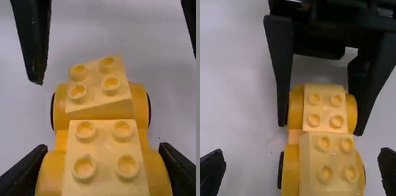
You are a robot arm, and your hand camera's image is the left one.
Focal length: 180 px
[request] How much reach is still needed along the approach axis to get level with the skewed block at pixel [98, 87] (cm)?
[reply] 1.1 centimeters.
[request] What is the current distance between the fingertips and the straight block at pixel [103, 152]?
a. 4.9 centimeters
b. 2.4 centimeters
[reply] b
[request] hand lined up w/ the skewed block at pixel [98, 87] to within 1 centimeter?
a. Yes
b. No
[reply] b
